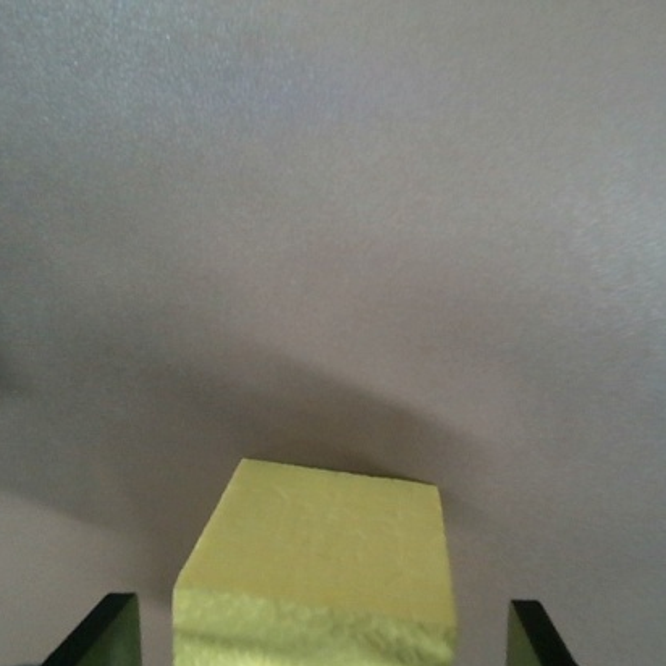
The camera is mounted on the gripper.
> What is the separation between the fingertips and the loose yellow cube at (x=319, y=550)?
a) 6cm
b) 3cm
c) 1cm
b)
